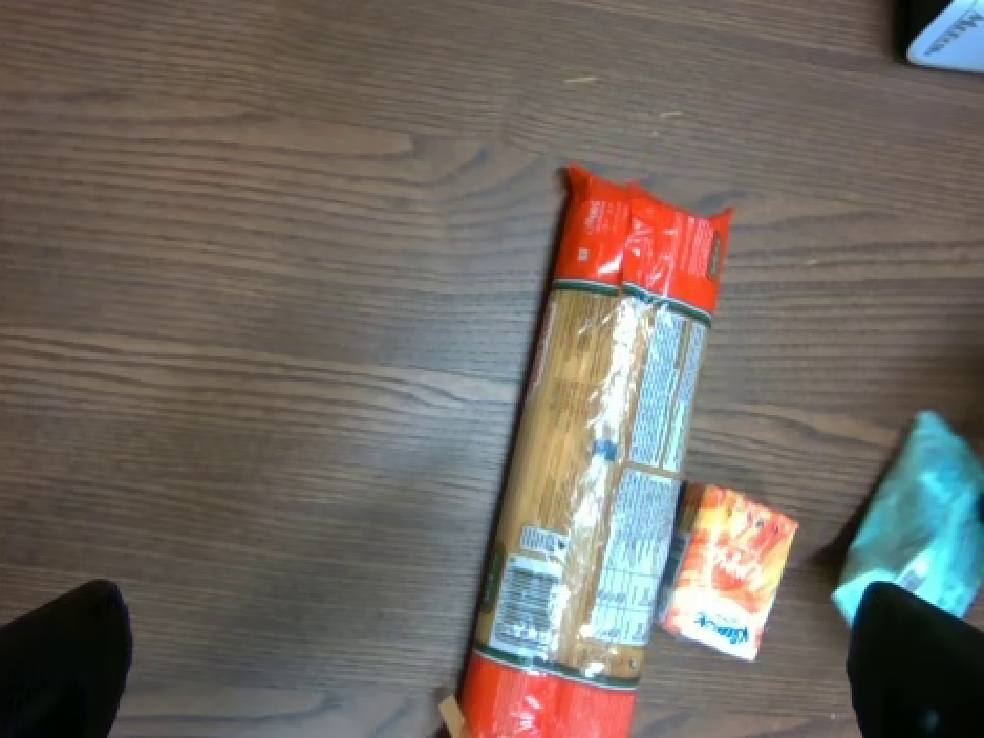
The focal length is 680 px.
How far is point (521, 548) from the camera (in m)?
0.321
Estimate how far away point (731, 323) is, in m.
0.374
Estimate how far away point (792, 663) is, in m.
0.363
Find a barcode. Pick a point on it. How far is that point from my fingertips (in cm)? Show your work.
Where the fingertips would meet: pixel (473, 621), depth ≈ 9.5 cm
Barcode: pixel (525, 611), depth ≈ 31.6 cm
Ahead = object depth - fingertip depth = 31.6 - 9.5 = 22.1 cm
Right of the fingertips ≈ 2.2 cm
Down from the fingertips ≈ 7.4 cm
Distance = sqrt(ahead^2 + right^2 + down^2) = sqrt(22.1^2 + 2.2^2 + 7.4^2) = 23.4 cm
